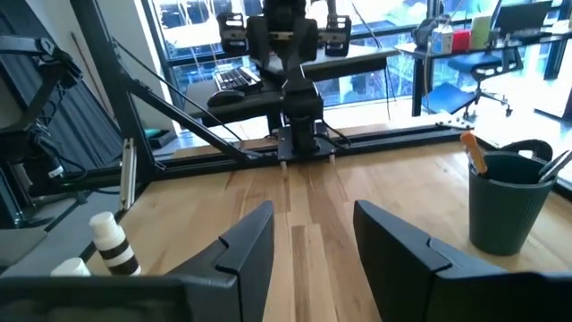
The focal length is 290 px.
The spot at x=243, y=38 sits 0.4 metres from the camera.
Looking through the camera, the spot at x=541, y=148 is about 0.5 metres away.
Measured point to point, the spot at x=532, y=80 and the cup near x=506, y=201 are 4.2 metres apart.
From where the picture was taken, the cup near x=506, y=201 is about 0.3 metres away.
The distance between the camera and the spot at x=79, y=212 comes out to 2.2 metres.
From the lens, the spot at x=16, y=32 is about 2.2 metres away.
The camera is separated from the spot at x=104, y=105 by 3.1 metres.
